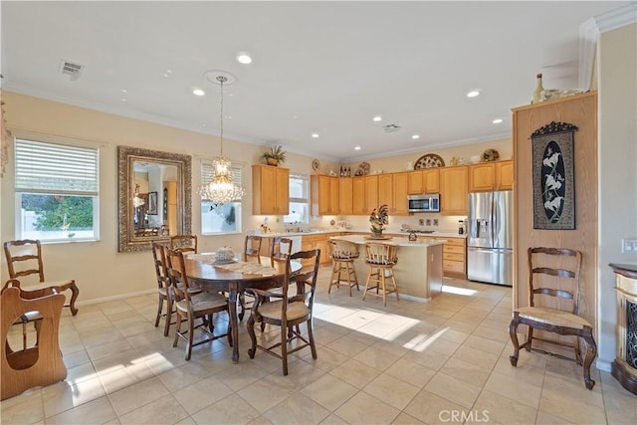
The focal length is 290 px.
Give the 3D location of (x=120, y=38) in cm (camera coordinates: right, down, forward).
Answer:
(-182, -160, 266)

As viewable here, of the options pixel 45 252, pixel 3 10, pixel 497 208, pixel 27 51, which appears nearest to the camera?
pixel 3 10

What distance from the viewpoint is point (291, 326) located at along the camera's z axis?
9.04 feet

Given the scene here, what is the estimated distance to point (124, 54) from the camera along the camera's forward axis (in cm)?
291

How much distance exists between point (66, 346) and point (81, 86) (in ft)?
10.0

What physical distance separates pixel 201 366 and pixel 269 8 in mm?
3041

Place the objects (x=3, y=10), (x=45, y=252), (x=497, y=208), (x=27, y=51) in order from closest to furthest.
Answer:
(x=3, y=10)
(x=27, y=51)
(x=45, y=252)
(x=497, y=208)

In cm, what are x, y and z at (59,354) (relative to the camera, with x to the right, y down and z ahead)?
(-208, 114, 231)

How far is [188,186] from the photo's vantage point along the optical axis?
16.9 ft

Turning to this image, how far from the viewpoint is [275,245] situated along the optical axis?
393cm

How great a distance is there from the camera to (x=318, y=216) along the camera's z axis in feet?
26.4

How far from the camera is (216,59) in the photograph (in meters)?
3.01

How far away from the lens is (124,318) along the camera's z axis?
3670 mm

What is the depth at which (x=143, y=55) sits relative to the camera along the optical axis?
2930 millimetres

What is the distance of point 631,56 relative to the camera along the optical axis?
7.64 feet

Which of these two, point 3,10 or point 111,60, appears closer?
point 3,10

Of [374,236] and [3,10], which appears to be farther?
[374,236]

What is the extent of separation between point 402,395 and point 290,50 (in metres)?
3.17

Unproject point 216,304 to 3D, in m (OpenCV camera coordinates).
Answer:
(-1.00, 0.90, 2.84)

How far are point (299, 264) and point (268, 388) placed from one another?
1281 millimetres

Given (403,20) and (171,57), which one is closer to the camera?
(403,20)

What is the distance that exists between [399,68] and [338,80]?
72cm

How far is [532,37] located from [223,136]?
16.1 feet
